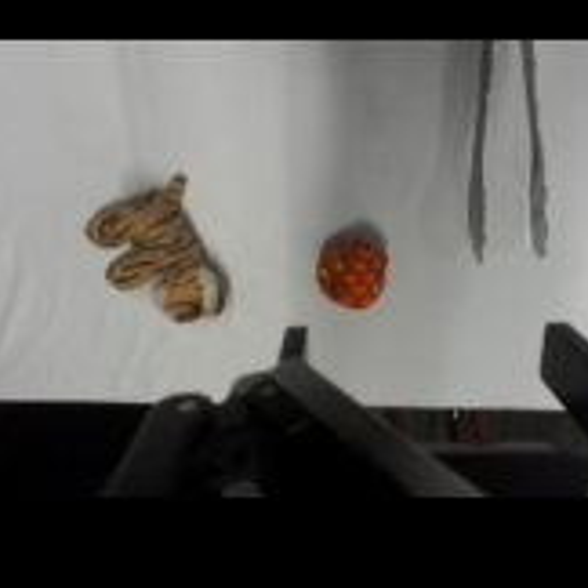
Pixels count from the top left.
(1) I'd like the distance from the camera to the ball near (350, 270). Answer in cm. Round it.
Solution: Somewhere near 39 centimetres.
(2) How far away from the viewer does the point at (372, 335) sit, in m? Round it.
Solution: Its depth is about 0.47 metres.
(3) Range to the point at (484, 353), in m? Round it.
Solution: Roughly 0.46 metres from the viewpoint.
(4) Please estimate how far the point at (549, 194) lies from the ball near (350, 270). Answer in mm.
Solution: About 199 millimetres apart.
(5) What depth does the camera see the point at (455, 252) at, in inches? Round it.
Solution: The depth is 16 inches.
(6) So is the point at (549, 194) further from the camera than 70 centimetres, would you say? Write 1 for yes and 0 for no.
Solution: 0
